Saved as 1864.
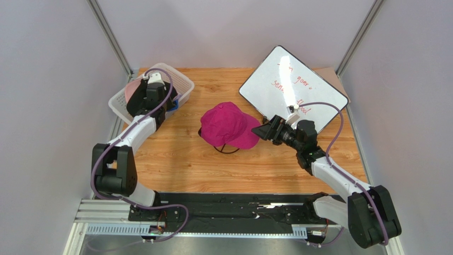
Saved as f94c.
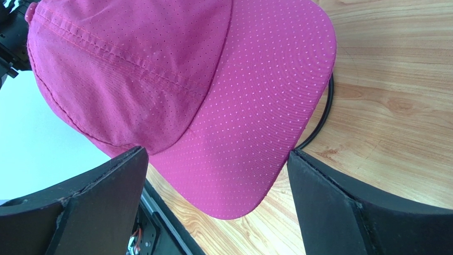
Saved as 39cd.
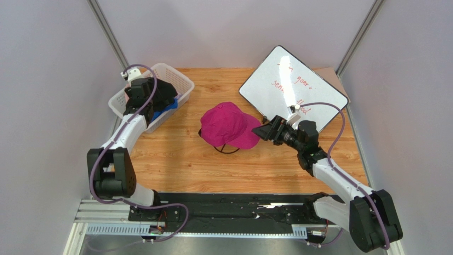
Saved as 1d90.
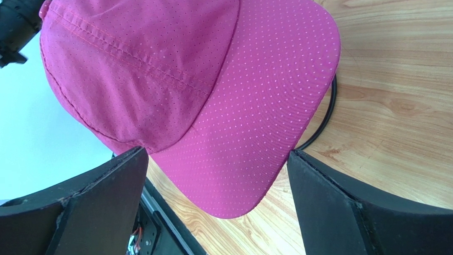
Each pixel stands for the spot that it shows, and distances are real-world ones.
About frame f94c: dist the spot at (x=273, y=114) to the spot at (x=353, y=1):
7.6 inches
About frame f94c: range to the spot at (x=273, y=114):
6.2 inches
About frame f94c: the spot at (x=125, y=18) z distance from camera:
6.8 inches
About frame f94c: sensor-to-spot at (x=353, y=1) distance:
10.6 inches
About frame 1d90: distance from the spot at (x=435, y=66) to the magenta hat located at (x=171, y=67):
8.0 inches
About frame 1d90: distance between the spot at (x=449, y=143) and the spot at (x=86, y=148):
32.2 inches
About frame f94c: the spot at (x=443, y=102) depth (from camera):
8.0 inches
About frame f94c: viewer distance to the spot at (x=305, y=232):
4.7 inches
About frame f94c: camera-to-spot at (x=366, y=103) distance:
9.7 inches
